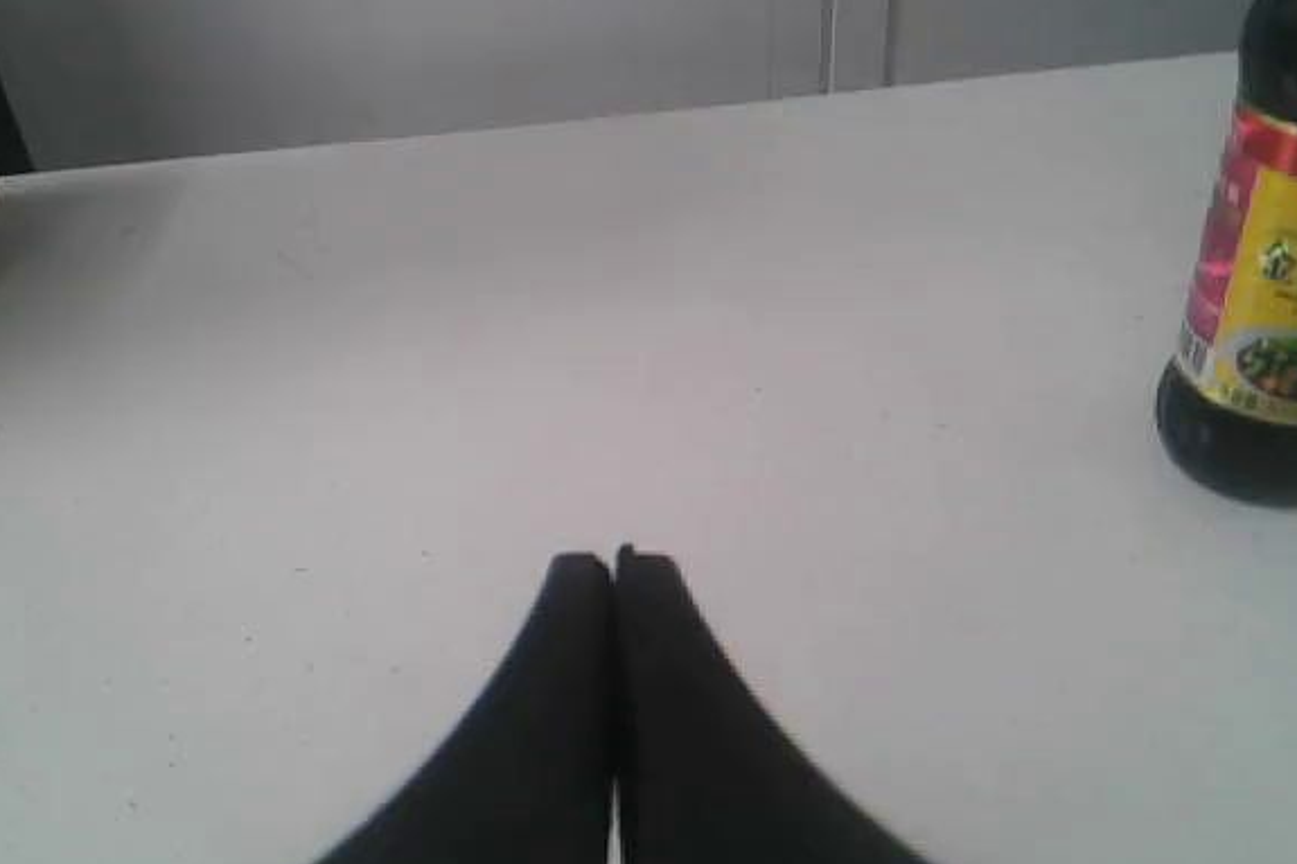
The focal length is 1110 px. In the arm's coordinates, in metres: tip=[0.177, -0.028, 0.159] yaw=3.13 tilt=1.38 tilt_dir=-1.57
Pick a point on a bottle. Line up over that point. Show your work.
Bottle: pixel (1259, 276)
Spot straight below the gripper: below the image
Error right in the image ~ 0.191 m
Error up in the image ~ 0.208 m
Image right, in the arm's axes = (cos(yaw), sin(yaw)) = (cos(3.13), sin(3.13)) = (-1.000, 0.012)
Image up, in the arm's axes = (-sin(yaw), cos(yaw)) = (-0.012, -1.000)
Move = error right * image right + error up * image up = 0.191 * (-1.000, 0.012) + 0.208 * (-0.012, -1.000) = (-0.193, -0.206) m
Target = tip + move = (0.177, -0.028) + (-0.193, -0.206) = (-0.016, -0.234) m
Distance to move = sqrt((-0.193)**2 + (-0.206)**2) = 0.282 m
Lined up already (within 0.02 m)? 0.282 >= 0.02, so no
